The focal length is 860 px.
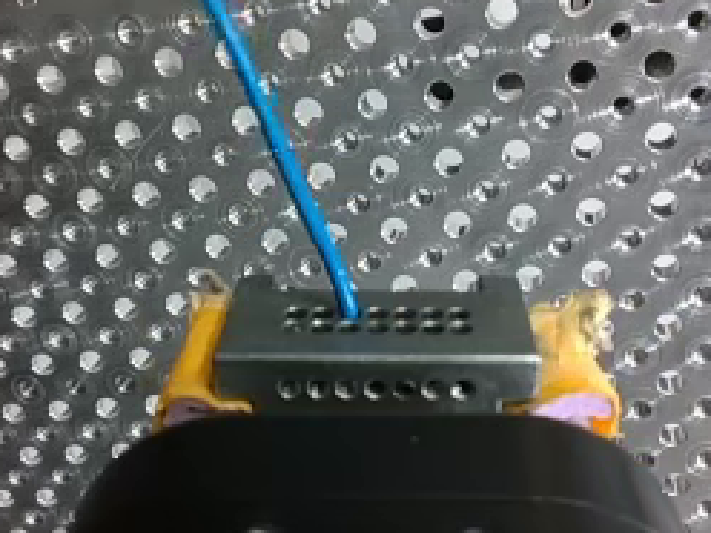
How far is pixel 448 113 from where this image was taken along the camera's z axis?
26.4 centimetres

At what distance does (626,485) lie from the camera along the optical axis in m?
0.082

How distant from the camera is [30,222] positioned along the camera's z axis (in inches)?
11.69

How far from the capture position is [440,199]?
28.0 centimetres

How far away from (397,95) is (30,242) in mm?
137

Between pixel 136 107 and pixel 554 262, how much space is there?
0.144m

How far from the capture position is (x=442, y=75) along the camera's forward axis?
257mm

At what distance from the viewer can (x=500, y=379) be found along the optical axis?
0.109 m

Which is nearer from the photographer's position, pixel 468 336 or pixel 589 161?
pixel 468 336

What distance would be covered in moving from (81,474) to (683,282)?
0.235m

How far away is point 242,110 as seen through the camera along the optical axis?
0.270 metres

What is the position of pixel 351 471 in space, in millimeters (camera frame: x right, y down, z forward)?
(0, 19, 81)

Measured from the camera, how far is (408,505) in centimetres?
7.7

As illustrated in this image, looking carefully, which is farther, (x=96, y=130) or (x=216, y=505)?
(x=96, y=130)

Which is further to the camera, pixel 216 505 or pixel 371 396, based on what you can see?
pixel 371 396

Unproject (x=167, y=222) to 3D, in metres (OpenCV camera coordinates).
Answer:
(-0.062, -0.015, 0.289)

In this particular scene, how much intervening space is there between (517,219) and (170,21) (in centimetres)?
12.4

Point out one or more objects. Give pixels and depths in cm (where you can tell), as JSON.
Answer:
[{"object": "blue cable", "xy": [262, 110]}, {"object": "grey connector", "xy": [371, 345], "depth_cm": 11.0}]
